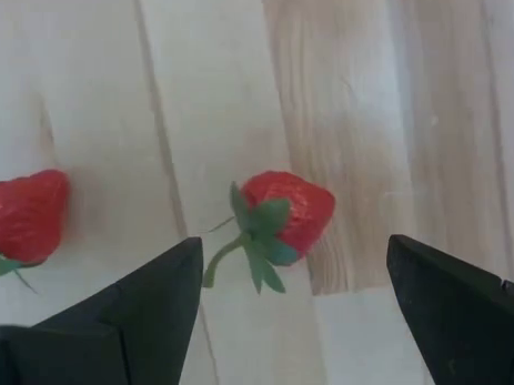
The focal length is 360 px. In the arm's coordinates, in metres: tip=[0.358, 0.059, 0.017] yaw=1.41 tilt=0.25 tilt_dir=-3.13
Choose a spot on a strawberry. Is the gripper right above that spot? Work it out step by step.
Strawberry: pixel (281, 218)
Going straight down, the gripper lands at: (296, 244)
Gap right in the image ≈ -0.005 m
Gap up in the image ≈ 0.009 m
Image right, in the arm's axes = (cos(yaw), sin(yaw)) = (cos(1.41), sin(1.41)) = (0.160, 0.987)
Image up, in the arm's axes = (-sin(yaw), cos(yaw)) = (-0.987, 0.160)
Move = gap right × image right + gap up × image up = -0.005 × (0.160, 0.987) + 0.009 × (-0.987, 0.160) = (-0.010, -0.003) m
Goal = tip + move = (0.358, 0.059) + (-0.010, -0.003) = (0.348, 0.056) m
Length of the move = √((-0.010)² + (-0.003)²) = 0.010 m
Lined up (within 0.02 m)? 0.010 < 0.02, so yes
